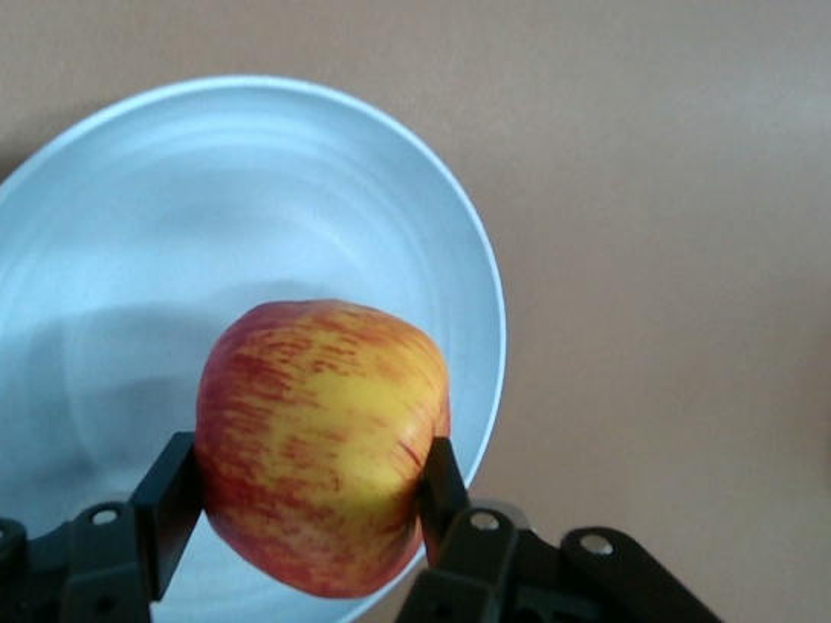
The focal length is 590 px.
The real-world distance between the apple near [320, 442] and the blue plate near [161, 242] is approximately 3.8 in.
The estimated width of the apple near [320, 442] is 2.1 in.
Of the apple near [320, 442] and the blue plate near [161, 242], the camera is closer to the apple.
